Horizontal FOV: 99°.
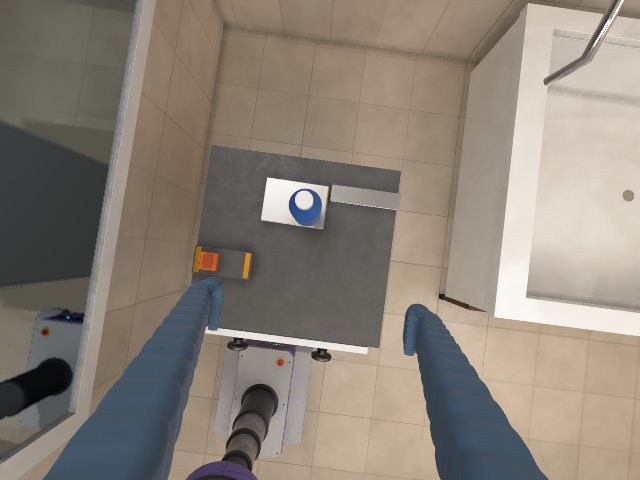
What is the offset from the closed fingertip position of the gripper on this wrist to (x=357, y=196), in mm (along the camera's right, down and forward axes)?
(124, -214, 558)

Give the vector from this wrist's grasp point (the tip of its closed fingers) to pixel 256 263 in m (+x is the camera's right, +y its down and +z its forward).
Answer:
(-0.192, -0.004, 0.555)

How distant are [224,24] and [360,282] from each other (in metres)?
1.922

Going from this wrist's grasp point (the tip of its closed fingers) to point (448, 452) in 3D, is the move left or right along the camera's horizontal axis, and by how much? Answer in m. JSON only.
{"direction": "right", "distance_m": 0.051}

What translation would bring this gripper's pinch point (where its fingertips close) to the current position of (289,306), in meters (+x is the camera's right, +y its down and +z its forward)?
(-0.089, 0.129, 0.552)

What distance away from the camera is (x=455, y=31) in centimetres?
157.6

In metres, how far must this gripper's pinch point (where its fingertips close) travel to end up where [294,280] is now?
0.562

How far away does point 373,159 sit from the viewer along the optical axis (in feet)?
5.733

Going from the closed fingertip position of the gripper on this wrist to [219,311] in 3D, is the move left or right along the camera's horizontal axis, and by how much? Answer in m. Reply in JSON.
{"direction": "left", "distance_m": 0.086}

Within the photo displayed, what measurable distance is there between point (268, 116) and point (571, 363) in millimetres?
2490

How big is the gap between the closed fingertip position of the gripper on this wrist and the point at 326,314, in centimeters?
57.5

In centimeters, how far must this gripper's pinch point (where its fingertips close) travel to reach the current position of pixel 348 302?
57.6

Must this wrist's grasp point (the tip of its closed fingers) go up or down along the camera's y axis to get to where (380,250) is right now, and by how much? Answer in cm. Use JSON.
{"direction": "up", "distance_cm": 4.5}

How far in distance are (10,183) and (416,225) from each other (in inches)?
68.41

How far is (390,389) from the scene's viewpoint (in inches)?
66.77

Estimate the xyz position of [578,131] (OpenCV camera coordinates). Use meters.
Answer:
(1.516, -0.636, 1.591)

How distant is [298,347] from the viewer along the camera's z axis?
158.4 cm

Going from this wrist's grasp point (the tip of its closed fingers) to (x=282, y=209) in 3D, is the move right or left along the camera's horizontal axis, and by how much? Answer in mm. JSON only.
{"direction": "left", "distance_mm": 110}

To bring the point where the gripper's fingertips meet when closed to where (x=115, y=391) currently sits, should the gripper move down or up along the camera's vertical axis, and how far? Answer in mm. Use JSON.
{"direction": "up", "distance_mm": 30}

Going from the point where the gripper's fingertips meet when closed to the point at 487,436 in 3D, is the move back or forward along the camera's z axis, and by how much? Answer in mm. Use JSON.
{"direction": "back", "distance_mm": 205}
